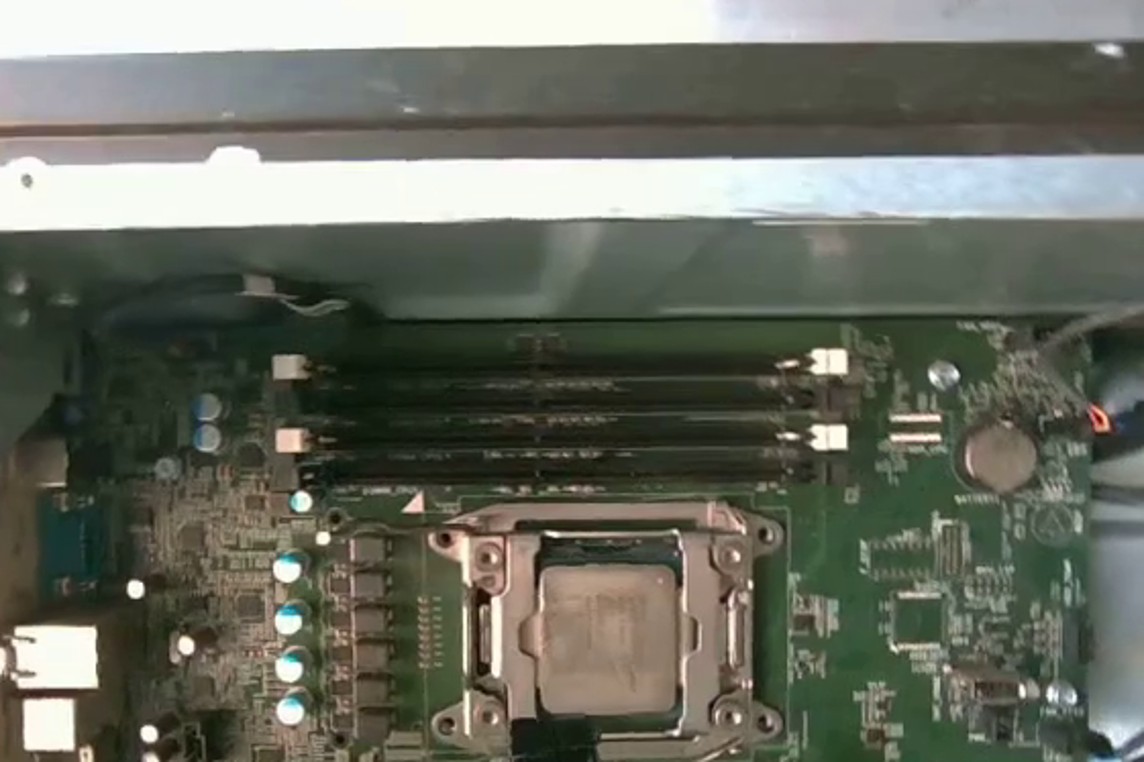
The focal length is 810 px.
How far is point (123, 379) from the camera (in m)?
0.237
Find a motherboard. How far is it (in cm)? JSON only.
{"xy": [912, 618], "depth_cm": 23.6}
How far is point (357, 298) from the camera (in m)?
0.219
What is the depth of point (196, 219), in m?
0.088
